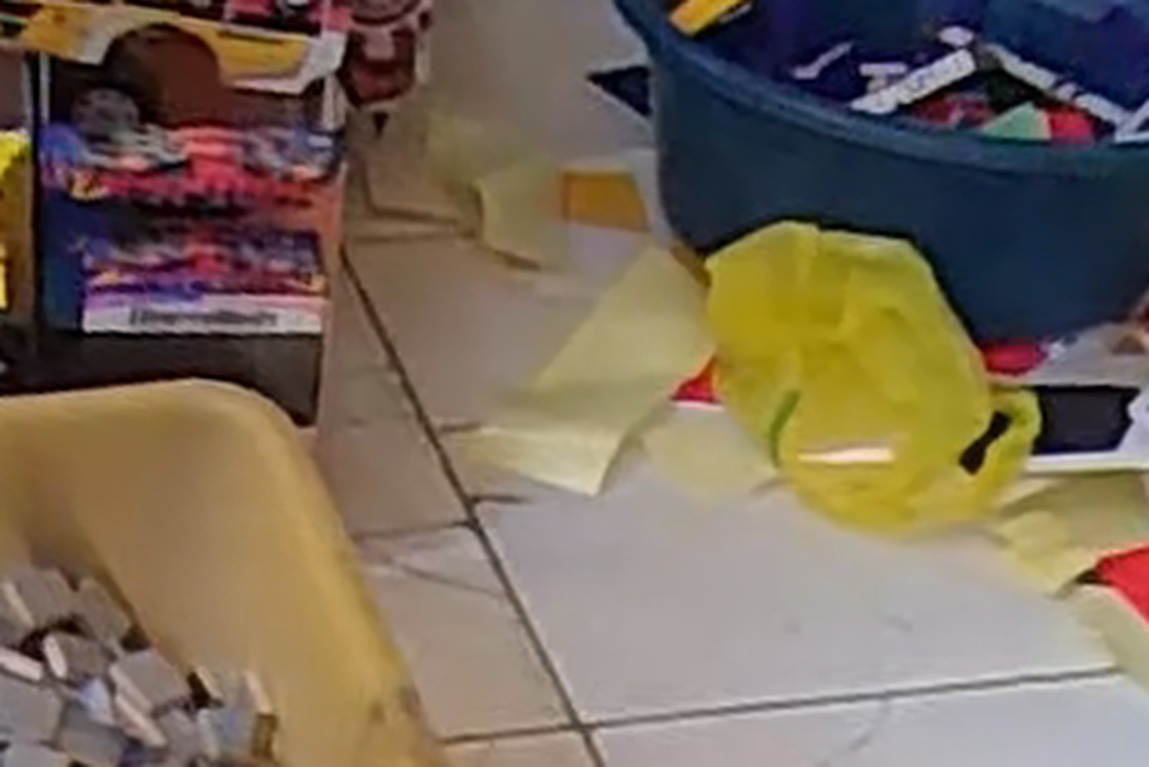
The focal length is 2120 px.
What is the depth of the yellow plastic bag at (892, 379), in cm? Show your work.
Edges: (750, 236), (972, 524)
Actual size ≈ 16.6 cm
Apparent size = √((972 − 750)² + (524 − 236)²) = 364 px
Distance = focal length × actual size ÷ apparent size = 2120 × 16.6 ÷ 364 = 96.7 cm
